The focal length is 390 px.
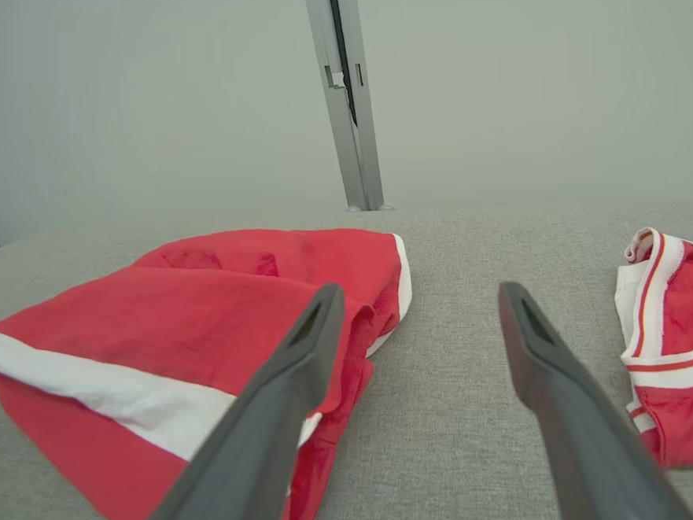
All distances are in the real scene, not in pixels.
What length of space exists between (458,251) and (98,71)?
802mm

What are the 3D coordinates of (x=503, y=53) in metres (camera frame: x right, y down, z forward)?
(0.253, -0.335, 0.598)

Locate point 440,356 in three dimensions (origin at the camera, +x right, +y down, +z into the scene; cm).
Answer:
(6.2, 6.4, 25.1)

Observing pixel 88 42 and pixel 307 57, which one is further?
pixel 88 42

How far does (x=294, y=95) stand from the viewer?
72.4cm

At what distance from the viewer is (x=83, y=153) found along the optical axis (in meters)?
0.906

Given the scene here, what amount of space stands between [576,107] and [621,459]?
0.715 metres

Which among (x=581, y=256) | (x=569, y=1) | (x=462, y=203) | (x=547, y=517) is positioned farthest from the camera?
(x=462, y=203)

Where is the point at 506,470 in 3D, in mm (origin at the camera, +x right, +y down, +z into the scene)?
(80, 107, 185)

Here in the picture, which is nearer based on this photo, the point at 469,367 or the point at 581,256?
the point at 469,367

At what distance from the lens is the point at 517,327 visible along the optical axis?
0.278 feet

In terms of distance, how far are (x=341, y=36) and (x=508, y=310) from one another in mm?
689

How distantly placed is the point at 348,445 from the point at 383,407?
29 millimetres

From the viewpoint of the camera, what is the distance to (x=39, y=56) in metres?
0.806

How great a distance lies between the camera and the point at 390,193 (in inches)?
30.83

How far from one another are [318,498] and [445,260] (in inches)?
8.71

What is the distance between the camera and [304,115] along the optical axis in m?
0.738

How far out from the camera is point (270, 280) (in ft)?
0.755

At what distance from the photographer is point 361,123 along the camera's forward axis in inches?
28.40

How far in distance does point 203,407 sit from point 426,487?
0.128 metres

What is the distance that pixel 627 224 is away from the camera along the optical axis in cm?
35.7

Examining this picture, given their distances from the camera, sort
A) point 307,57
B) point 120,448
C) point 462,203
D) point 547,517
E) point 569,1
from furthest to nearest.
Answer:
point 462,203 → point 307,57 → point 569,1 → point 120,448 → point 547,517

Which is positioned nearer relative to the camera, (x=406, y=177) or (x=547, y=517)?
(x=547, y=517)
